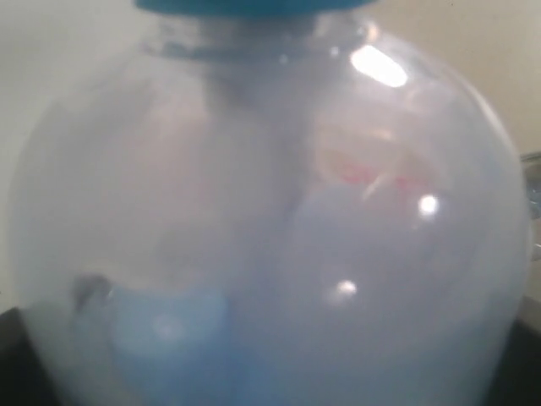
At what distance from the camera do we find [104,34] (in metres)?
0.357

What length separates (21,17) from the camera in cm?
30.5

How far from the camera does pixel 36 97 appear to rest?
1.078ft

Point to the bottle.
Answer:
(270, 220)

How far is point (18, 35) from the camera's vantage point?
1.006 ft

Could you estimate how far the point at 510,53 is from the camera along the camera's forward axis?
36.6 centimetres
